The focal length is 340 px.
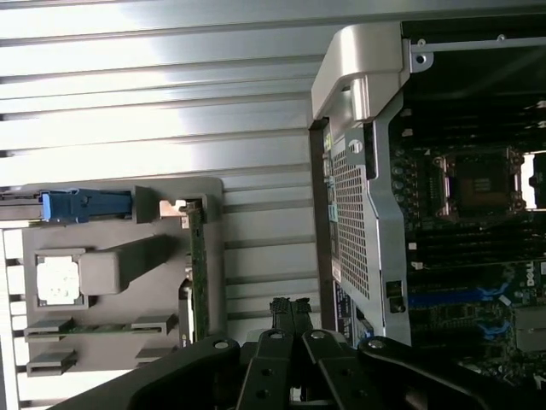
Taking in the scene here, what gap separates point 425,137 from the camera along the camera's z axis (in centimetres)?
35.0

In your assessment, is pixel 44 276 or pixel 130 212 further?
pixel 44 276

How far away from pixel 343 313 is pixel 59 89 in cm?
39.6

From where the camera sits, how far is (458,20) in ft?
0.66

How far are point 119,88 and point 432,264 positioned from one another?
0.38 meters

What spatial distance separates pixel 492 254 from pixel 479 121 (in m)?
0.14

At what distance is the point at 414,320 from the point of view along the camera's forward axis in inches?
14.11

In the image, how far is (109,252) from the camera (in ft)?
0.75

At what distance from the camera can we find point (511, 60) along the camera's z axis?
241 mm

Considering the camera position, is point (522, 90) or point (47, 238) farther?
point (47, 238)

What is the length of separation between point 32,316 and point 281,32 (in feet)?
1.36

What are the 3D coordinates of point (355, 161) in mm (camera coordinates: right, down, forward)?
(54, -31, 219)

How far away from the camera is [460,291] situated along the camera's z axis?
0.36 m

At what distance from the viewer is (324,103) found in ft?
0.88

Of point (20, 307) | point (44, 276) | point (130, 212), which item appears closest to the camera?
point (130, 212)

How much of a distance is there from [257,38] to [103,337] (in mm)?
368

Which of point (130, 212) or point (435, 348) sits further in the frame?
point (435, 348)

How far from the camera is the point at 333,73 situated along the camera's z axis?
8.78 inches

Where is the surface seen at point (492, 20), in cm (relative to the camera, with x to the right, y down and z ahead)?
(13.5, -11.5, 20.3)

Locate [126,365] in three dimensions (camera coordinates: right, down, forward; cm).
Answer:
(-16.1, 17.2, 36.8)

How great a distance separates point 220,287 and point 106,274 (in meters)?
0.16

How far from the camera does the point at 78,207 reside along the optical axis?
0.23 meters

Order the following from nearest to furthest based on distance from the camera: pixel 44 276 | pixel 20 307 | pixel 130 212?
pixel 130 212, pixel 44 276, pixel 20 307
